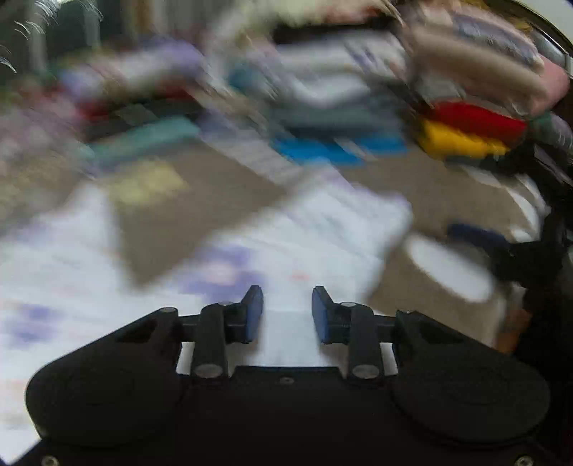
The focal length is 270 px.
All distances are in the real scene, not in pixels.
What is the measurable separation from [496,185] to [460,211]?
107 millimetres

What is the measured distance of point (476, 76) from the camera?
0.868 ft

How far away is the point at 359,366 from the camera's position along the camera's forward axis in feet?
0.20

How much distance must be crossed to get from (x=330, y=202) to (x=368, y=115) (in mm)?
221

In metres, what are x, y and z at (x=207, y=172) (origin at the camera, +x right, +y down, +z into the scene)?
(-0.113, -0.082, 0.356)

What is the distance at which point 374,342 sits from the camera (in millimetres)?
75

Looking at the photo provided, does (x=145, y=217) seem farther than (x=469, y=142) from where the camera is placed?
No

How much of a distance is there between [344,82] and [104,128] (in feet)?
1.29

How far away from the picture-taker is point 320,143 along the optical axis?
38.9cm

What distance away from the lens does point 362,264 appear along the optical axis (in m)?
0.18

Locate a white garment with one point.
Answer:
(271, 247)

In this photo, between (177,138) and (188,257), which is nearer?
(188,257)

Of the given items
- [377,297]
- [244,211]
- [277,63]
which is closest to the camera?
[377,297]

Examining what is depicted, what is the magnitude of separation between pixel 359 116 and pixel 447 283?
1.012 feet

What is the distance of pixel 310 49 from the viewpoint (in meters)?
0.37

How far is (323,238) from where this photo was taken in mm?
210

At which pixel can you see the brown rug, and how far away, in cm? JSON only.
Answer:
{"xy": [423, 186], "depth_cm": 26.4}

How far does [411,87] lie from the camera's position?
33.3cm

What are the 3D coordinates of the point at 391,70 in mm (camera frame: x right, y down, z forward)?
(160, -247, 336)
